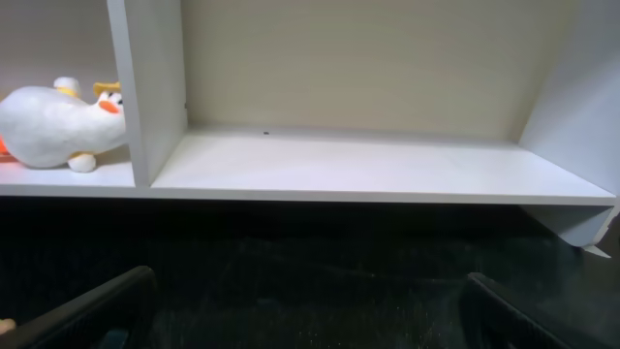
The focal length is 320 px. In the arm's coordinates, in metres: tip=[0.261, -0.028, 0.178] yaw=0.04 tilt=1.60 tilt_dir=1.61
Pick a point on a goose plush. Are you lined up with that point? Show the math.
Goose plush: at (59, 130)
Spot straight below the gripper: below the image
Offset right in the image ≈ -0.229 m
Offset up in the image ≈ 0.196 m
Image right, in the arm's axes = (cos(yaw), sin(yaw)) = (cos(0.04), sin(0.04)) = (0.999, 0.040)
Image up, in the arm's axes = (-sin(yaw), cos(yaw)) = (-0.040, 0.999)
Move = offset right × image right + offset up × image up = -0.229 × (0.999, 0.040) + 0.196 × (-0.040, 0.999) = (-0.237, 0.187) m
New position = tip + move = (0.261, -0.028) + (-0.237, 0.187) = (0.024, 0.159) m
Distance to move = √((-0.237)² + 0.187²) = 0.302 m
Lined up (within 0.02 m)? 0.302 ≥ 0.02, so no
